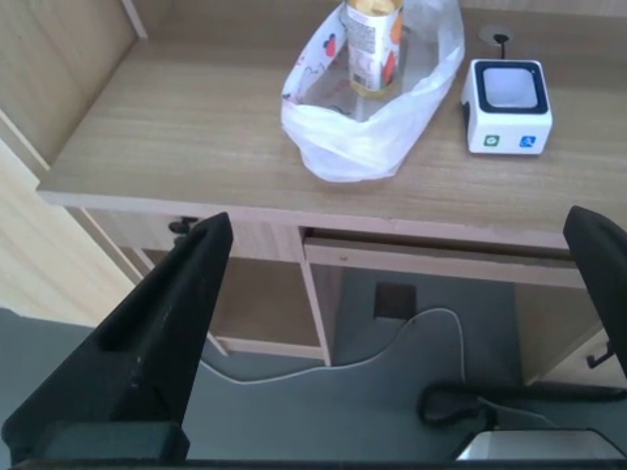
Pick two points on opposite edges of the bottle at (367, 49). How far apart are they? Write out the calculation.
Physical span ≈ 6.9 cm
Edges: (349, 49), (400, 49)
Apparent span = 400 - 349 = 51 px
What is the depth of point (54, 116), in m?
0.588
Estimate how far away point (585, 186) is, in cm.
53.9
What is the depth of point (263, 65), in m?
0.677
